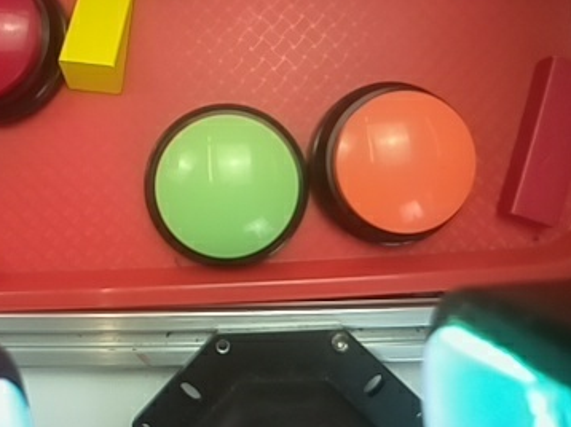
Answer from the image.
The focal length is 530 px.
What is the distance between the camera and the yellow block seen at 99,34 (cm)? Digits only. -> 29.4
Would the pale green button seen at 225,184 be more than 42 centimeters from the camera in this shot? -> Nope.
Now find how far the red tray seen at 260,271 is from the yellow block seen at 99,34. In cm, please. Digits only. -> 17.1
Along the viewing direction, how far away is the orange button seen at 399,163 (cm)? Digits only. -> 30.0
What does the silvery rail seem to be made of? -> It seems to be made of metal.
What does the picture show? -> Round, domed buttons and coloured blocks lie on a textured red surface, with a metal rail and black gripper parts along the bottom.
